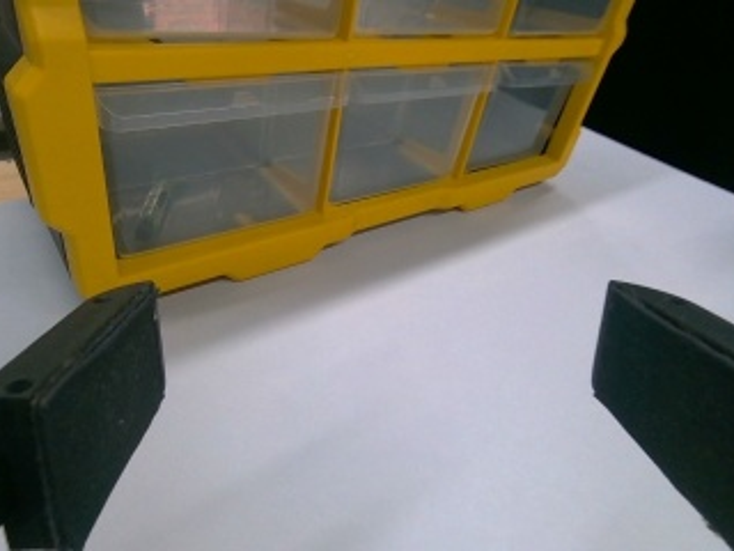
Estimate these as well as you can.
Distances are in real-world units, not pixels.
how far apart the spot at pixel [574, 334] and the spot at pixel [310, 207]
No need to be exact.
around 166 mm

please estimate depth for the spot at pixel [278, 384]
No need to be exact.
around 219 mm

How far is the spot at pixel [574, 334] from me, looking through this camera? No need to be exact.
around 292 mm

